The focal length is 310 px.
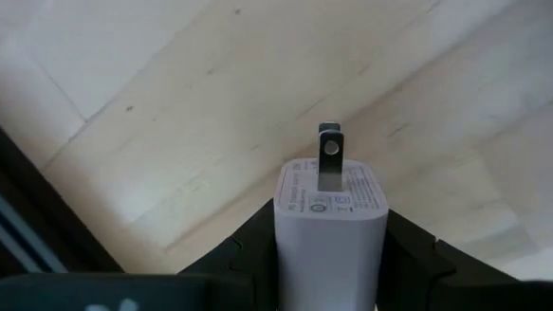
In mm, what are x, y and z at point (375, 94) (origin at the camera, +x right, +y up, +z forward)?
(34, 21, 104)

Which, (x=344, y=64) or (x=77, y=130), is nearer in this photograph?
(x=344, y=64)

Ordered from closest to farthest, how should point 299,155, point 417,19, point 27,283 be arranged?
point 27,283 < point 417,19 < point 299,155

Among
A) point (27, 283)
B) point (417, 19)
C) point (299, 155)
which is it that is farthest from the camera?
point (299, 155)

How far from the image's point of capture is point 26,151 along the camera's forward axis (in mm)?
142

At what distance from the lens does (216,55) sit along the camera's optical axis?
0.111 m

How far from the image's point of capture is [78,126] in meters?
0.132

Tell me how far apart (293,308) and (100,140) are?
0.107 m

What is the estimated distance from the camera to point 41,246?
0.446 ft

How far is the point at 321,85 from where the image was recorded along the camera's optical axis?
0.107m

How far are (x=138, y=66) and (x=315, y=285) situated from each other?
0.331 feet

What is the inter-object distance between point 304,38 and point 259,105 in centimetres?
2.8

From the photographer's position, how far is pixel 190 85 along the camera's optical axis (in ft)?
0.383

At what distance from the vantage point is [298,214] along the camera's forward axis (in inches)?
2.75

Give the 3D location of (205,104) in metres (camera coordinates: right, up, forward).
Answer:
(-0.027, 0.019, 0.117)

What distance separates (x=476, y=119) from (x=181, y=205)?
11.7cm

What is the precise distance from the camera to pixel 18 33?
0.411 ft

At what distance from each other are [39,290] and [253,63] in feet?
0.295

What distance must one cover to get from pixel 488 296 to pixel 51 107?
0.525 feet

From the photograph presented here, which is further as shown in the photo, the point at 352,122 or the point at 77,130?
the point at 77,130

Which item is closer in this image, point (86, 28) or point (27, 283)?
point (27, 283)

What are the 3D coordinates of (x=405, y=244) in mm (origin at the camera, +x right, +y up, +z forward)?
(30, -20, 70)

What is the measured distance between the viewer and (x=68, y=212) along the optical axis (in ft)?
0.476
